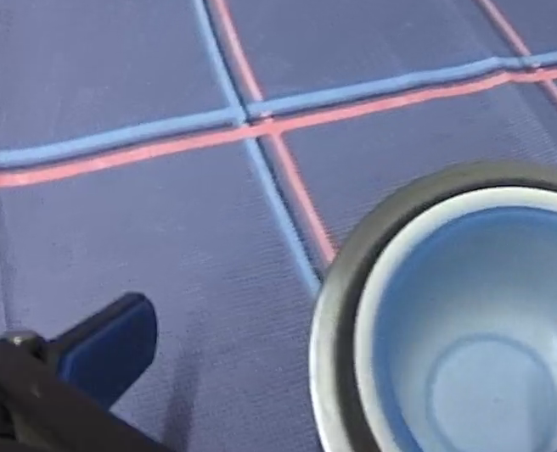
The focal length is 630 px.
the depth at the spot at [201, 126]? No need to be exact. Approximately 10 in
Tell me the distance from the viewpoint to the spot at [259, 309]. No need to be exact. Approximately 8 in
Which one's further back, the spot at [185, 444] or the spot at [359, 147]? The spot at [359, 147]
